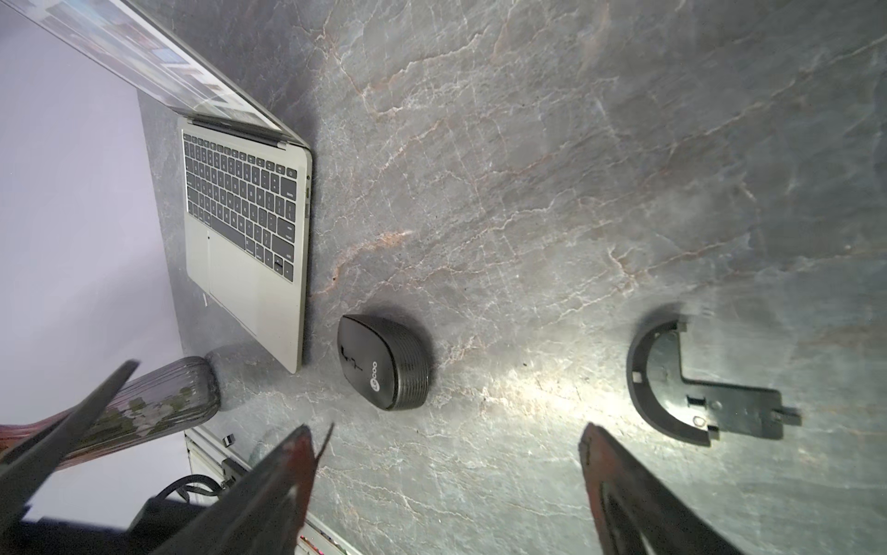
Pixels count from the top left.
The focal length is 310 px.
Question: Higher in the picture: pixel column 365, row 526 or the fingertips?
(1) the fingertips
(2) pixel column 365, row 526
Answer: (1)

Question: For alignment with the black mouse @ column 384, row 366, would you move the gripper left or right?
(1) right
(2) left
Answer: (2)

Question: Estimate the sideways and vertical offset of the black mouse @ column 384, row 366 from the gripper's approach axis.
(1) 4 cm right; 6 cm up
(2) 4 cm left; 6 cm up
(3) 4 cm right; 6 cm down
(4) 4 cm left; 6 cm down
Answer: (4)

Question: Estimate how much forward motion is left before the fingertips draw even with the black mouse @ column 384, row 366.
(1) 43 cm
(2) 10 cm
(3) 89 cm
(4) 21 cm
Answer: (2)

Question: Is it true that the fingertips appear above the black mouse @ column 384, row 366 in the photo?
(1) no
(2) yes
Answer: (1)

